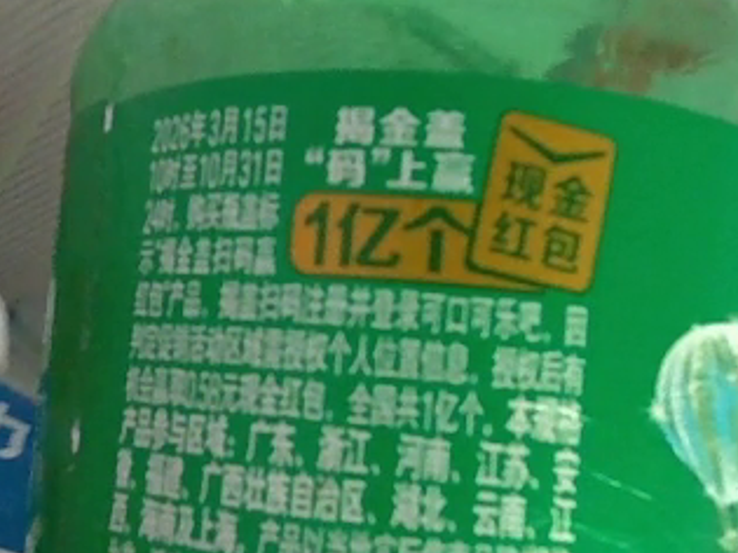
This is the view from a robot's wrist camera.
What distance is the spot at pixel 399,97 from the camera at?
6.3 cm.
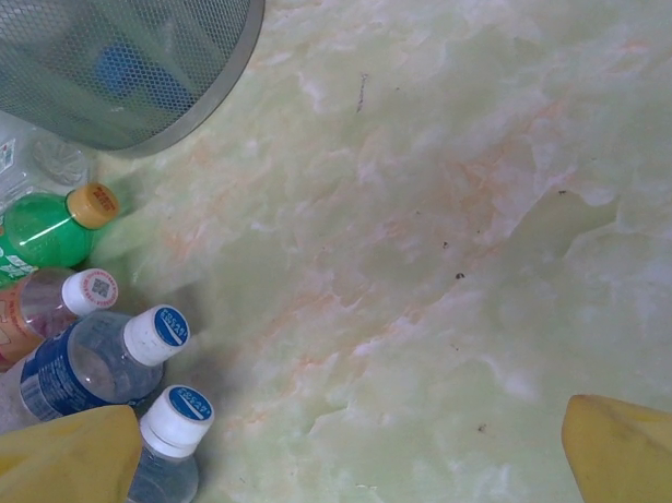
What distance is the spot at pixel 234,262 from the camera at?
27.9 cm.
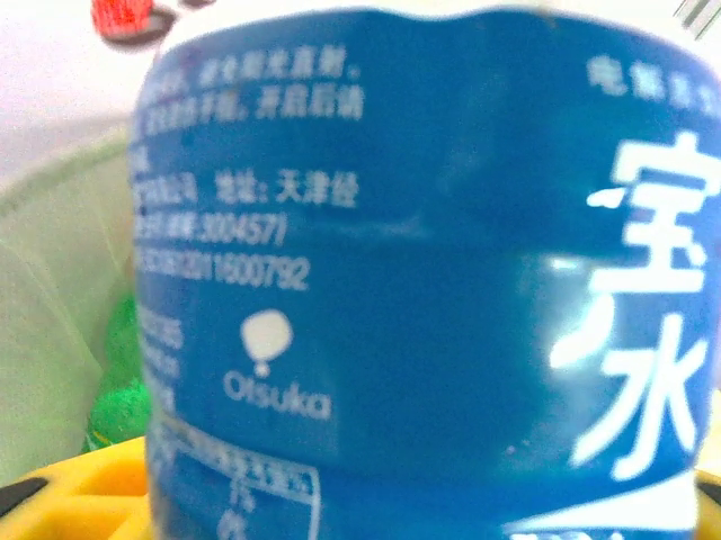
What distance is the spot at pixel 85,39 from the camera at?
22.4 cm.
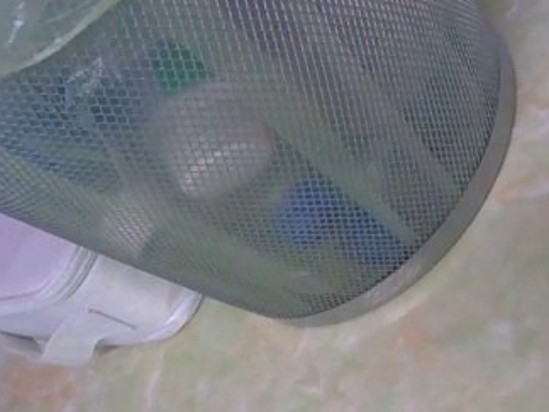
What distance is the spot at pixel 387,377 from the camera at?
30.6 cm.
